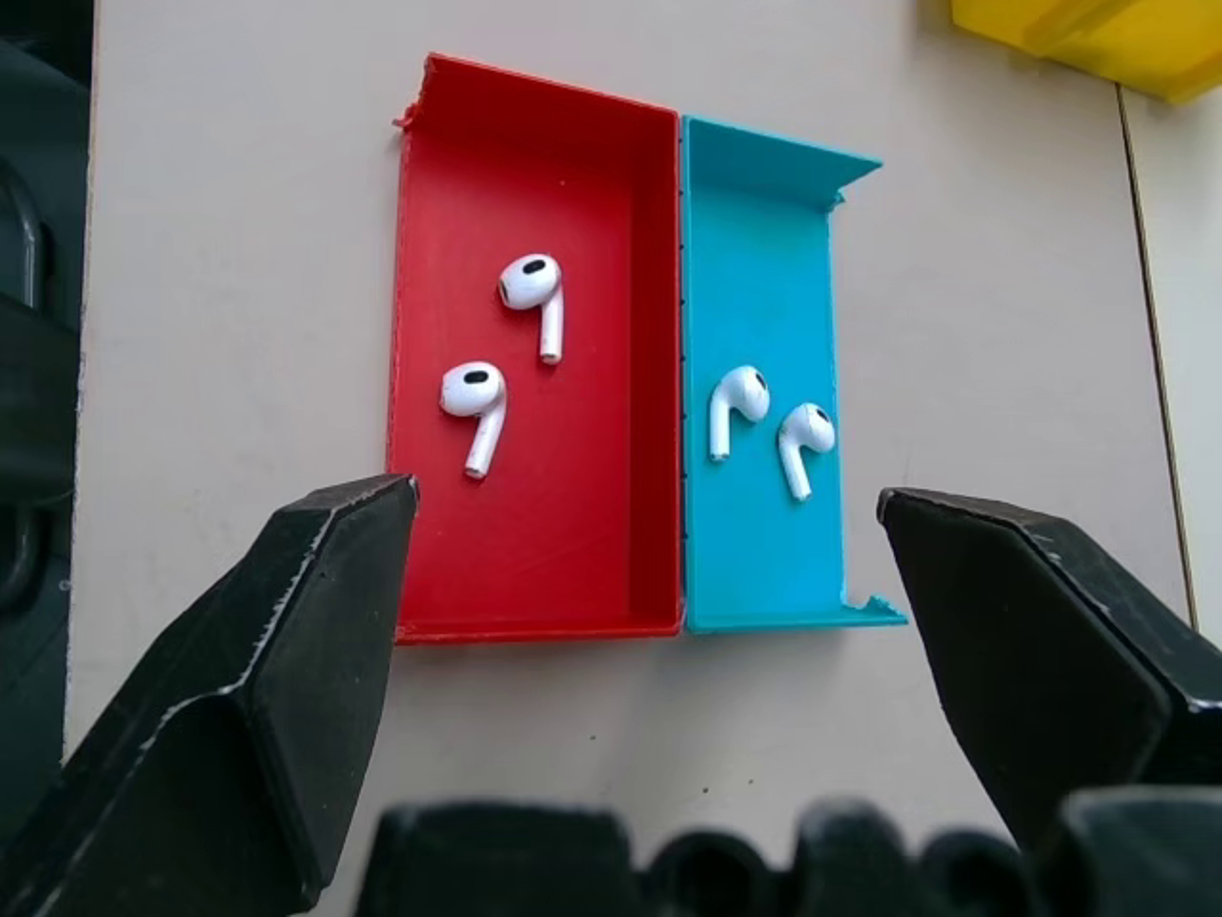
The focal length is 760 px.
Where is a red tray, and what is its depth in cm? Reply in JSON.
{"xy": [554, 549], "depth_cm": 20.9}
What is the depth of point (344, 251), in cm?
20.5
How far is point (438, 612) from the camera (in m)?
0.195
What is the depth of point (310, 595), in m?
0.066
